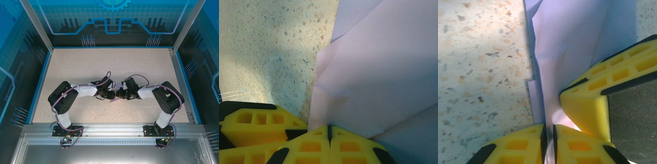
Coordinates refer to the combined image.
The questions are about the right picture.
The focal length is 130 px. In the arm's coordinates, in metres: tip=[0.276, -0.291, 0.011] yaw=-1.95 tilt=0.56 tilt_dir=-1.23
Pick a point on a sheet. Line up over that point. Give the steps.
Sheet: pixel (575, 41)
Going straight down, the gripper lands at: (549, 130)
Offset right in the picture ≈ 0.020 m
Offset up in the picture ≈ 0.062 m
Picture right, in the arm's axes = (cos(yaw), sin(yaw)) = (cos(-1.95), sin(-1.95)) = (-0.370, -0.929)
Picture up, in the arm's axes = (-sin(yaw), cos(yaw)) = (0.929, -0.370)
Move = offset right × picture right + offset up × picture up = 0.020 × (-0.370, -0.929) + 0.062 × (0.929, -0.370) = (0.050, -0.042) m
New position = tip + move = (0.276, -0.291) + (0.050, -0.042) = (0.326, -0.333) m
Length of the move = √(0.050² + (-0.042)²) = 0.065 m
Lined up to begin with (within 0.02 m)? 0.065 ≥ 0.02, so no
